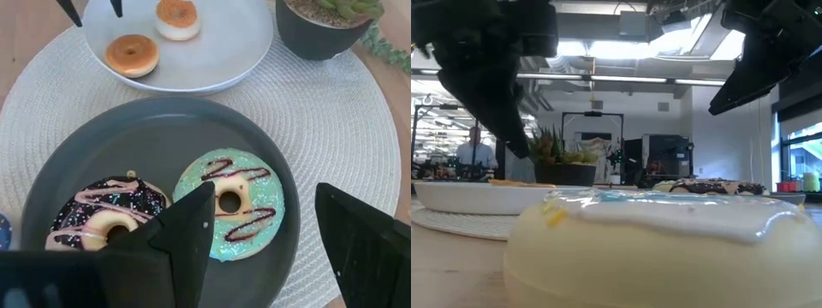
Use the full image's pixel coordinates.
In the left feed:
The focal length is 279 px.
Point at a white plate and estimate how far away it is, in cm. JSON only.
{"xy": [224, 43], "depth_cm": 30.8}
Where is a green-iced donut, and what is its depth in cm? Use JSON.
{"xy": [229, 203], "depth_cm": 21.1}
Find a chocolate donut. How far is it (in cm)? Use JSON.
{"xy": [109, 213], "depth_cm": 18.3}
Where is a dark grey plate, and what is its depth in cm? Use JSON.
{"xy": [80, 163], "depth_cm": 22.2}
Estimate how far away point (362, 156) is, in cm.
26.6
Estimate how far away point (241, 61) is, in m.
0.291
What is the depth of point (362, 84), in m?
0.308
